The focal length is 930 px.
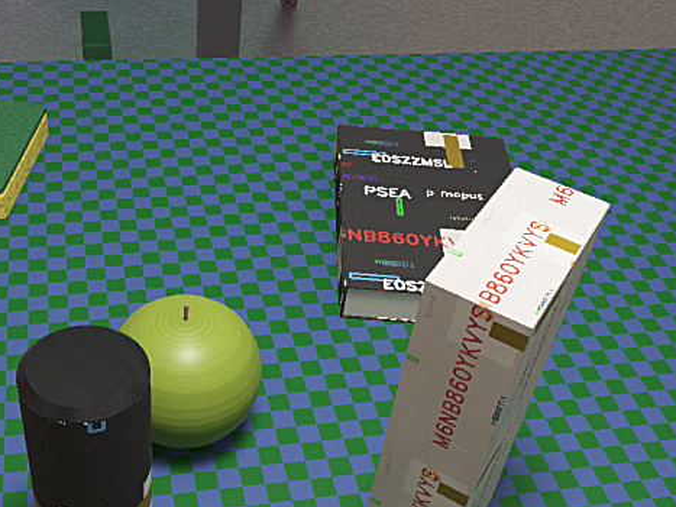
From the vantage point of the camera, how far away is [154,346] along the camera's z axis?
1.509 feet

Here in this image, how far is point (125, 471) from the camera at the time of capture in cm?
37.6

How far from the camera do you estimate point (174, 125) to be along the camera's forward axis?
747 mm

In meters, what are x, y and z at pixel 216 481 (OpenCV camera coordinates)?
(-0.065, 0.122, 0.488)

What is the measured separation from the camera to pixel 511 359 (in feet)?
1.081

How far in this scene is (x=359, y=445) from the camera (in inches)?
20.50

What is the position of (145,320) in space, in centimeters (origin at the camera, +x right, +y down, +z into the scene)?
(-9.9, 3.5, 47.2)

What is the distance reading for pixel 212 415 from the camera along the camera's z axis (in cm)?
46.4

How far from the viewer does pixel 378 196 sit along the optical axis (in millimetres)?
660

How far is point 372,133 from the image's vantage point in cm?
72.2

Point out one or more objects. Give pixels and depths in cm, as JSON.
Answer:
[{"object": "can", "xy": [90, 454], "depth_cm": 35.8}, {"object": "box", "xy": [471, 381], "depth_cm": 34.4}, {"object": "book", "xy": [404, 210], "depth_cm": 65.1}]
